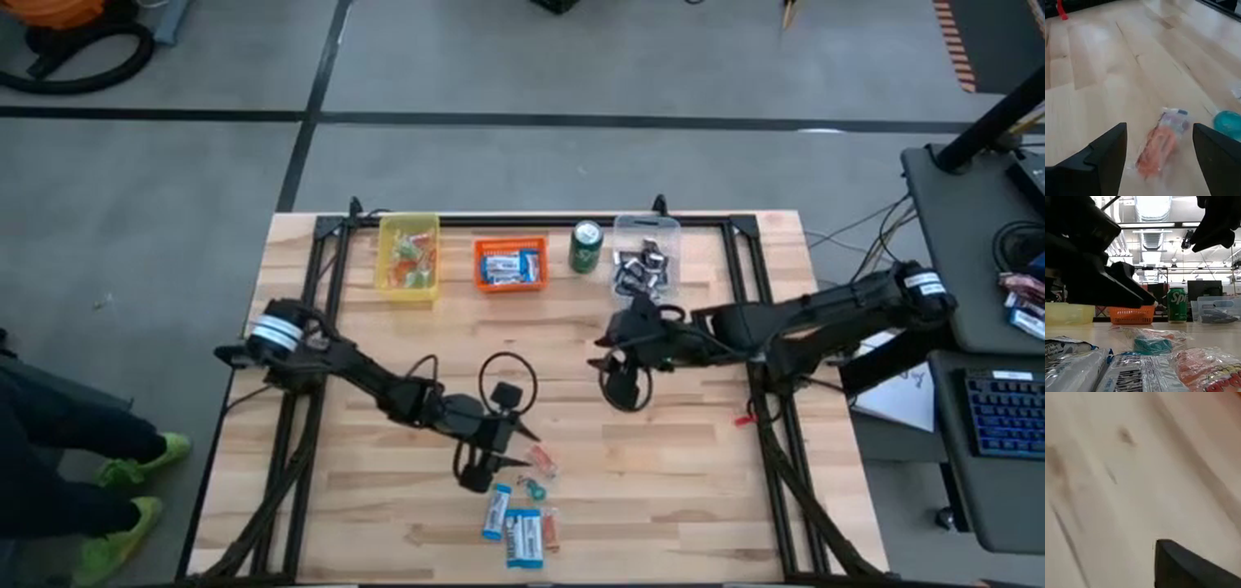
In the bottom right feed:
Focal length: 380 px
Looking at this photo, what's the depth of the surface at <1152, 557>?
The depth is 28.8 centimetres.
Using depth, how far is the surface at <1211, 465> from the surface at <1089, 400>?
Roughly 12.6 centimetres in a straight line.
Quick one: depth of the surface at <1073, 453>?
Approximately 32.8 centimetres.
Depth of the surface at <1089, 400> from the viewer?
It's about 35.7 centimetres away.
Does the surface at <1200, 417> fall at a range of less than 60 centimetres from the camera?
yes
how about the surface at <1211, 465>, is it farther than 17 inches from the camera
no
